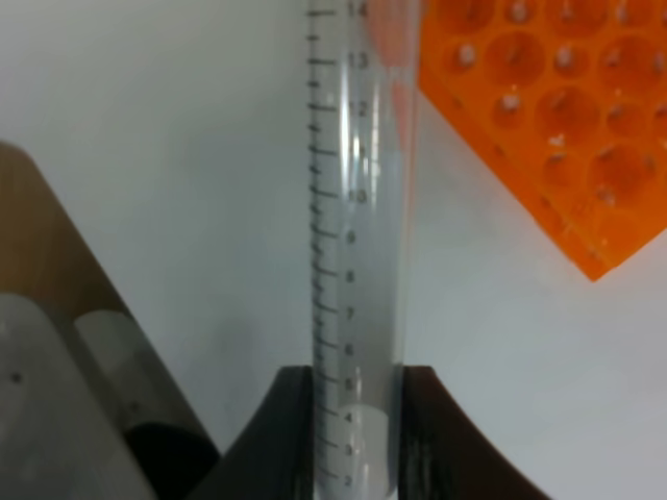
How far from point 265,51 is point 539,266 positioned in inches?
7.03

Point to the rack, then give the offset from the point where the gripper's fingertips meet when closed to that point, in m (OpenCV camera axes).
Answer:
[541,104], offset (0.087, -0.096, 0.155)

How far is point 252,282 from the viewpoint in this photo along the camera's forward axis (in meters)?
0.32

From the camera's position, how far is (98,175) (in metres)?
0.35

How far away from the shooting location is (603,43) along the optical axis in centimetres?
27.2

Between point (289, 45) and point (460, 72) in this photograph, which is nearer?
point (460, 72)

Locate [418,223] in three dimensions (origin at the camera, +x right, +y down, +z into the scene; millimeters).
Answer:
(43, -15, 308)

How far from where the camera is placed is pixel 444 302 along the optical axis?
11.86 inches

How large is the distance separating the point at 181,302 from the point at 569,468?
20.2cm

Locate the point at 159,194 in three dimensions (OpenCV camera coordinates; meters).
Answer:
(-0.093, -0.032, 0.341)

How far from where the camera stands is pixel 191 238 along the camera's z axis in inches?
13.13

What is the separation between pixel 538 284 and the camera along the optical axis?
298 millimetres

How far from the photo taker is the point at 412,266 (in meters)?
0.31

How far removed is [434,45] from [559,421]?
0.584ft

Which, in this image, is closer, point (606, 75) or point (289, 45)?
point (606, 75)

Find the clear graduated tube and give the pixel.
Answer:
(361,207)

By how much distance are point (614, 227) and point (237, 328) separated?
7.16 inches

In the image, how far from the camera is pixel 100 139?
354 mm
